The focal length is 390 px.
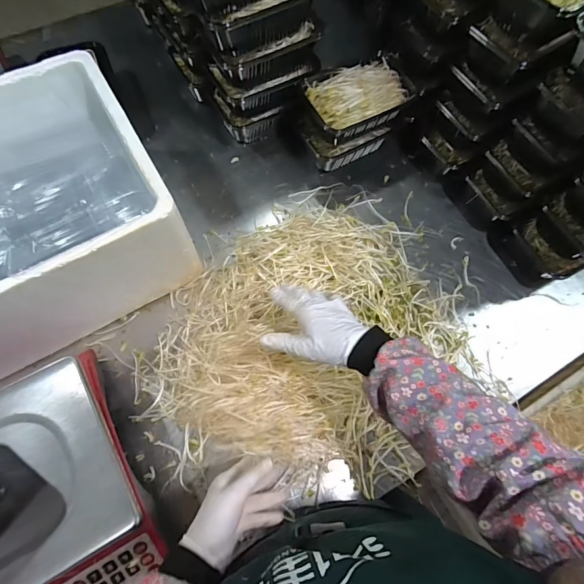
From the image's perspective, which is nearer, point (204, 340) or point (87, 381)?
point (87, 381)

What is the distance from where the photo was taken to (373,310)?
2.063 feet

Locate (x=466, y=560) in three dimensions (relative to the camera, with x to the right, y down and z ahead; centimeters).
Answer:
(12.3, 19.0, 27.6)

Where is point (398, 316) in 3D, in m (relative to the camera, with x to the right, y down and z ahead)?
(0.170, 0.038, 0.621)

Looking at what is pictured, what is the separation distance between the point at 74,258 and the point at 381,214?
1.653ft

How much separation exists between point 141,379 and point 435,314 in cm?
47.0

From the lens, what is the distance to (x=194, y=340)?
60.3cm

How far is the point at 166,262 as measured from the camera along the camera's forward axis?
55.3 cm

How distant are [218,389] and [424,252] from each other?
1.377 ft

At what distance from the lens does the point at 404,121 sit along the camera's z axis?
73.0 centimetres

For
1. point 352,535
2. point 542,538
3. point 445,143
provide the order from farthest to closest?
point 445,143
point 352,535
point 542,538

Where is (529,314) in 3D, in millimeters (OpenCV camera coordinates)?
(401, 38, 658)

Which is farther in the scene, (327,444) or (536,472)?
(327,444)

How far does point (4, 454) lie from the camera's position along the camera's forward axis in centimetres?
44.8

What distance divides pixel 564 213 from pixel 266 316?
0.478m

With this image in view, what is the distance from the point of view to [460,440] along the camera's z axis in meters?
0.352

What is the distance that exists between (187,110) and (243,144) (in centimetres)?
17.4

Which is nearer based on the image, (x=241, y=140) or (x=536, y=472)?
(x=536, y=472)

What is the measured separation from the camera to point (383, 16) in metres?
0.832

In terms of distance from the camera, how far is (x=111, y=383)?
1.921ft

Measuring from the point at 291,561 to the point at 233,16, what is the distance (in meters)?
0.638

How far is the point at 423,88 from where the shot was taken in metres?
0.677

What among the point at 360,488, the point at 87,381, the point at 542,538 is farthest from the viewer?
the point at 360,488
